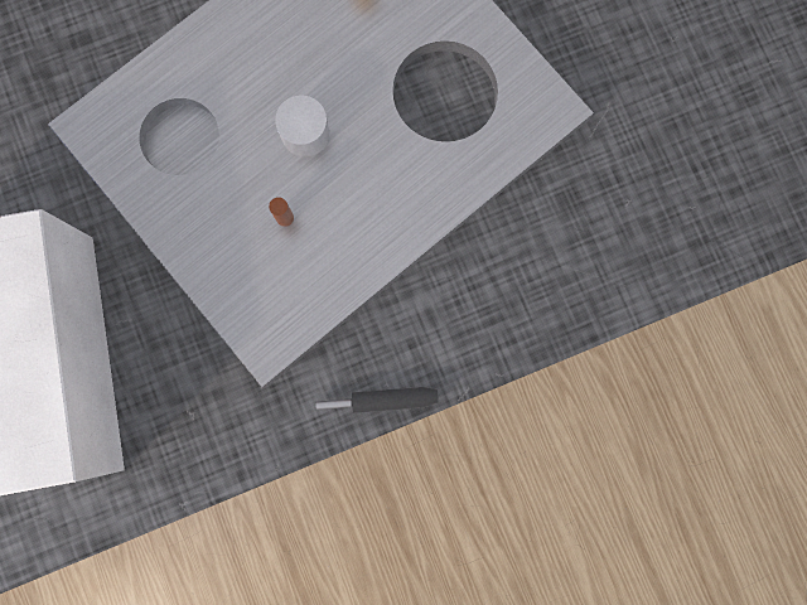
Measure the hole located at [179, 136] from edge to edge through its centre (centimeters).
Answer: 3.9 centimeters.
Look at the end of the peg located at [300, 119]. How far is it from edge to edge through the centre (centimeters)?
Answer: 2.4 centimeters.
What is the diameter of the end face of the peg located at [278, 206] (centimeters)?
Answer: 0.9 centimeters.
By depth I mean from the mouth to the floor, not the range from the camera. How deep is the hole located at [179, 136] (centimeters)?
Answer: 0.9 centimeters.
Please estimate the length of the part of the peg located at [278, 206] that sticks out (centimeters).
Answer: 2.3 centimeters.
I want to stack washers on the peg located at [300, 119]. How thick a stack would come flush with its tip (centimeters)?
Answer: 1.9 centimeters.
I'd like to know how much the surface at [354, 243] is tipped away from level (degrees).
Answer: 0°.
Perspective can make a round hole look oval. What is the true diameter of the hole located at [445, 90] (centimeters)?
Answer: 5.3 centimeters.
